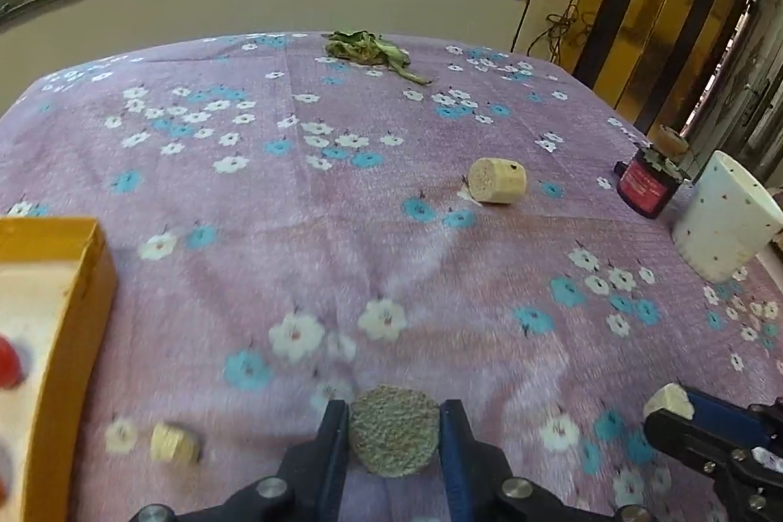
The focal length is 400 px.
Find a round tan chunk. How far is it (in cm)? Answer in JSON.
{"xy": [394, 431], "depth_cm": 11.1}
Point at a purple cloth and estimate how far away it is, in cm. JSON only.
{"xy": [464, 264], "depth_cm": 24.2}
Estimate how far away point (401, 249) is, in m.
0.24
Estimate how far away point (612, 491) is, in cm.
17.0
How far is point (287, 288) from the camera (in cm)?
20.7
